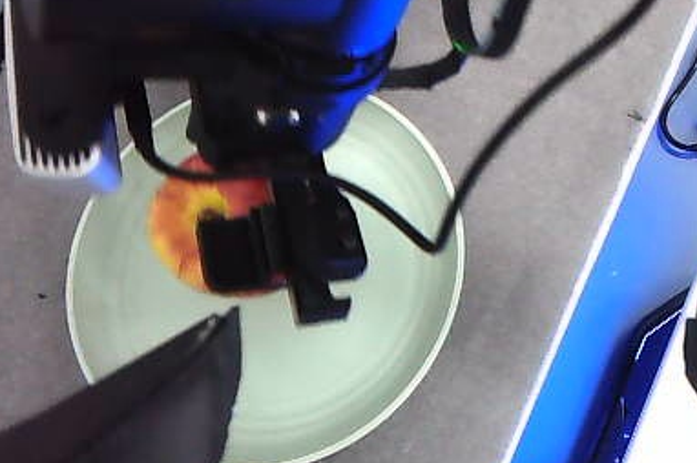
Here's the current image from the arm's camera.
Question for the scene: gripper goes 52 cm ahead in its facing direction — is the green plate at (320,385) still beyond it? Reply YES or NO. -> NO.
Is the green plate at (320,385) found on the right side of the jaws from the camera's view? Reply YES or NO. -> NO.
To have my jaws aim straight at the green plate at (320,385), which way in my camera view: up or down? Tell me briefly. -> Head down to aim at the green plate at (320,385).
